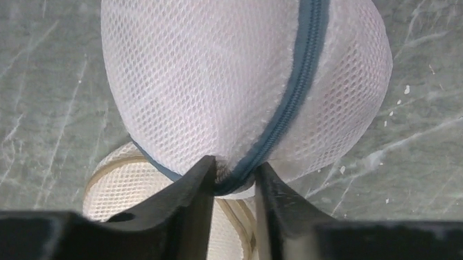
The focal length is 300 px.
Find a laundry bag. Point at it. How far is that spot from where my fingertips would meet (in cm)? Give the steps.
Where the fingertips would meet: at (235, 161), depth ≈ 14.9 cm
Laundry bag: at (247, 52), depth ≈ 14.1 cm
Ahead = object depth - fingertip depth = 14.1 - 14.9 = -0.8 cm
Right of the fingertips ≈ 0.6 cm
Down from the fingertips ≈ -5.2 cm
Straight-line distance = √(ahead² + right² + down²) = √((-0.8)² + 0.6² + (-5.2)²) = 5.3 cm
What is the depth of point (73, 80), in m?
0.270
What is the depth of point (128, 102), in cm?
17.3
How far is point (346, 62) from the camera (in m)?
0.146
